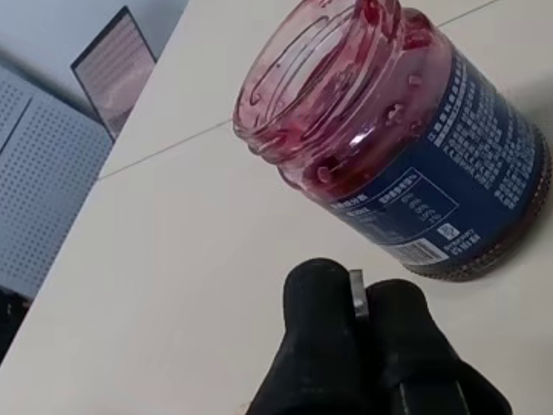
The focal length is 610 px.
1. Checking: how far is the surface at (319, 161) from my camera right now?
It's 15.2 cm away.
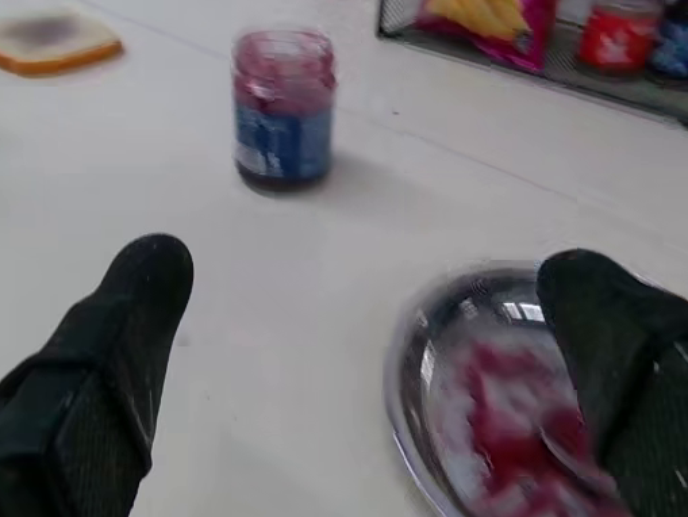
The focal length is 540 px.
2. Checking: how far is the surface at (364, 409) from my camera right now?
It's 20.2 cm away.
